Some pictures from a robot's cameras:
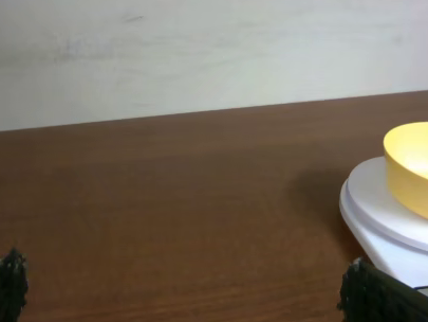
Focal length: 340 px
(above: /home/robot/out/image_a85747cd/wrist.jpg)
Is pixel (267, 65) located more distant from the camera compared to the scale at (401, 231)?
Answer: Yes.
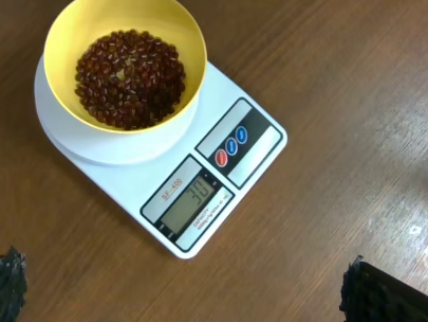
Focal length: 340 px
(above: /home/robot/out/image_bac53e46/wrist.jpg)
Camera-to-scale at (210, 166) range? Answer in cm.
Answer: 31.0
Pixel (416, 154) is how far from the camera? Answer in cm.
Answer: 36.3
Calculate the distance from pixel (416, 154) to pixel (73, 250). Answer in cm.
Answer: 34.8
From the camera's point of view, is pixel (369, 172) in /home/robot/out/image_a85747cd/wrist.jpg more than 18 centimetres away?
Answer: Yes.
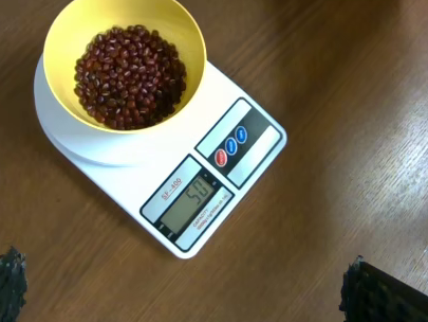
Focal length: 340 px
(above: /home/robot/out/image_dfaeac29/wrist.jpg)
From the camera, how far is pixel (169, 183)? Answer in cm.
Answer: 29.9
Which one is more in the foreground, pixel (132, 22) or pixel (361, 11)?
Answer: pixel (132, 22)
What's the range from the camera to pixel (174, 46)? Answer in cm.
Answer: 29.6
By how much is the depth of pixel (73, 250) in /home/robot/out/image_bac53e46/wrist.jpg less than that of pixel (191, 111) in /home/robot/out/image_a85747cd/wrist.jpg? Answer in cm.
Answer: 32.7
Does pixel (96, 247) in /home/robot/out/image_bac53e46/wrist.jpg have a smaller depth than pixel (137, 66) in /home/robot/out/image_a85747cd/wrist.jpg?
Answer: Yes.
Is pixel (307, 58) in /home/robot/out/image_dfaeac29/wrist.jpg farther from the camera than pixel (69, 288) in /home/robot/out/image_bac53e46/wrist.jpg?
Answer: Yes.
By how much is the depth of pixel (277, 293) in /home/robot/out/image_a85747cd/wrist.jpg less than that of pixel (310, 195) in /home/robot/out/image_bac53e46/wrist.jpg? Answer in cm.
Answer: 4.8
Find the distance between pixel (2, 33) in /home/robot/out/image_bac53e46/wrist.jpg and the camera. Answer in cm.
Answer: 32.5
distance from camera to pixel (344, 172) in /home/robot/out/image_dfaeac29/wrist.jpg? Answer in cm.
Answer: 34.8
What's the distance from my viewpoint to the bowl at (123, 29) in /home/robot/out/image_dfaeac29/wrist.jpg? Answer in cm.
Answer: 29.5
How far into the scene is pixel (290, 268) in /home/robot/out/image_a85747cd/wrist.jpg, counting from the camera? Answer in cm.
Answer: 31.4
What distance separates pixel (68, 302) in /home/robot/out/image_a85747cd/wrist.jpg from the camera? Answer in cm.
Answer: 28.8
